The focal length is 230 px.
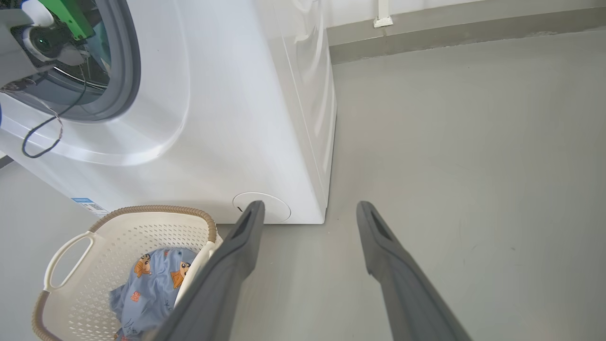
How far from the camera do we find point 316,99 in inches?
15.64

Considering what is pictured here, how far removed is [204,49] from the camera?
21.1cm

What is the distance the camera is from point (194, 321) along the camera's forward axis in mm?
54

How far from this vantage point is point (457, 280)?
0.339 meters

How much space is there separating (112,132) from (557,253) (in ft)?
2.249

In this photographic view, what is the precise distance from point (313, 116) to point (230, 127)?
13.5cm

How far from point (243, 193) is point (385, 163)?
12.48 inches

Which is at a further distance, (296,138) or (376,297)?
(376,297)

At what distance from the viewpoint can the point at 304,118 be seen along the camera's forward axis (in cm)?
31.4

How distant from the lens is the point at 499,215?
38.5 centimetres

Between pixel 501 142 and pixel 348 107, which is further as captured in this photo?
pixel 348 107

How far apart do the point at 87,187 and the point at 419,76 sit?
90.0cm

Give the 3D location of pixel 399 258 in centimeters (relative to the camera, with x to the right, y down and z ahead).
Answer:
(2.9, 2.6, 6.9)

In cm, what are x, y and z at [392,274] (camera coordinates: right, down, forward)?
(2.6, 3.0, 6.6)

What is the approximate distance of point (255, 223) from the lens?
0.282 feet

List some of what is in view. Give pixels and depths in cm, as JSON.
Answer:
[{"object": "wall skirting", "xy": [450, 33], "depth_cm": 79.4}, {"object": "basket", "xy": [142, 227], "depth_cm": 45.5}, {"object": "washing machine", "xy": [227, 118], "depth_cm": 26.9}]

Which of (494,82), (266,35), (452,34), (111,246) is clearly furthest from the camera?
(452,34)

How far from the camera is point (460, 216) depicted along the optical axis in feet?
1.315
